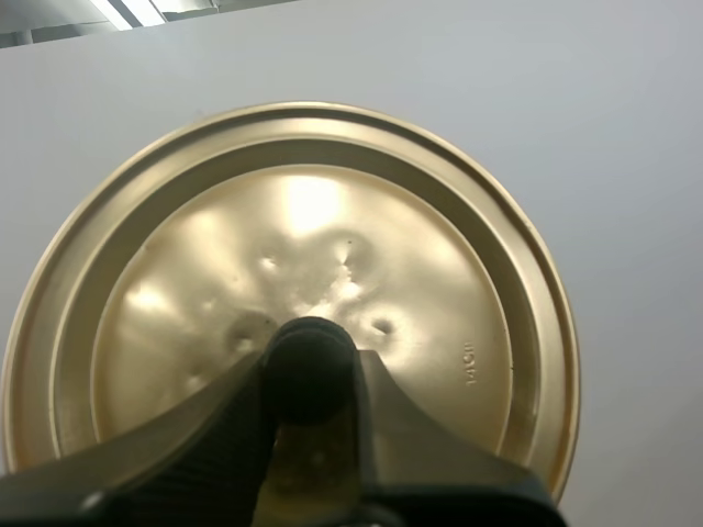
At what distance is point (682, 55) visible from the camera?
42.0cm

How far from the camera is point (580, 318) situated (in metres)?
0.41

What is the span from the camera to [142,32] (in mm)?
426

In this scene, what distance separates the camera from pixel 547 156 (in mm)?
412

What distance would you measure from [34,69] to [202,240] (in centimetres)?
42.1

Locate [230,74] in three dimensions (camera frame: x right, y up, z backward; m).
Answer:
(-0.128, 0.186, -0.419)

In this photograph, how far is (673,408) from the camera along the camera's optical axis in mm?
426

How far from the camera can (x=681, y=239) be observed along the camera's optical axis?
0.41 m

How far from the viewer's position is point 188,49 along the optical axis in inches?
16.64

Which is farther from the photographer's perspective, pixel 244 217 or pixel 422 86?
pixel 422 86

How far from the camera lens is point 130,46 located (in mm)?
424

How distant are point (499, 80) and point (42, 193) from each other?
45.6 centimetres

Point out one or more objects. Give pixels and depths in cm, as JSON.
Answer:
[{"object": "lid", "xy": [331, 264], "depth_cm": 15.1}]

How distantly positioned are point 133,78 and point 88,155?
88 mm

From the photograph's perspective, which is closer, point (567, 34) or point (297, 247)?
point (297, 247)

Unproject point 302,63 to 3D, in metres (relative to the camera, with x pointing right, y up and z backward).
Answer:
(-0.056, 0.197, -0.421)

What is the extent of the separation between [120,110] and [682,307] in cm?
58.8
